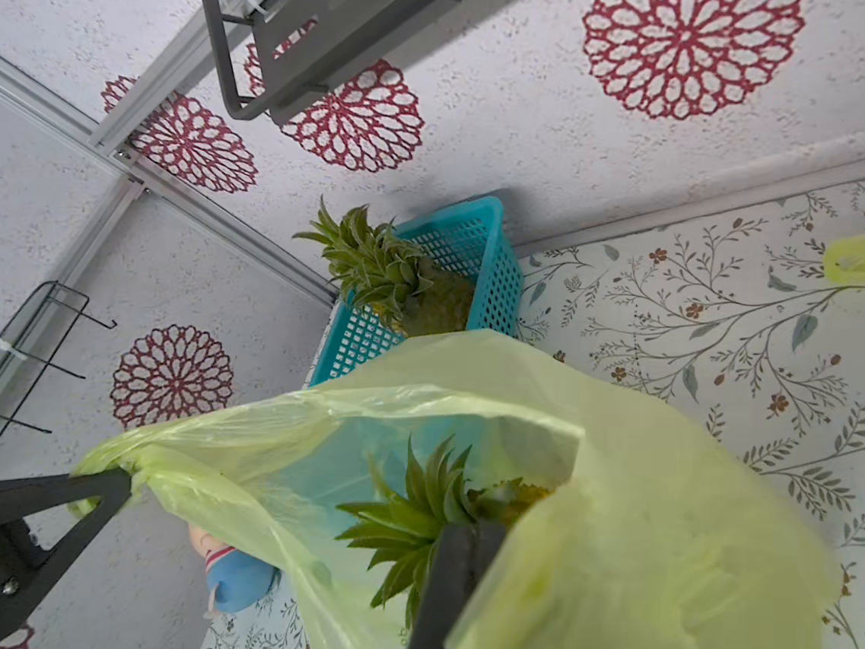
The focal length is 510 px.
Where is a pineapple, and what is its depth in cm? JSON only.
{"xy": [382, 266], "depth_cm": 51.9}
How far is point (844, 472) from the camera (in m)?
0.353
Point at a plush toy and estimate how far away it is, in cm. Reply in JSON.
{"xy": [240, 577], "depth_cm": 62.8}
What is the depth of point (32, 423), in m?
0.652
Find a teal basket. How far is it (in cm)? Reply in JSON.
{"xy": [462, 238], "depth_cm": 65.9}
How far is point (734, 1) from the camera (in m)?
0.405
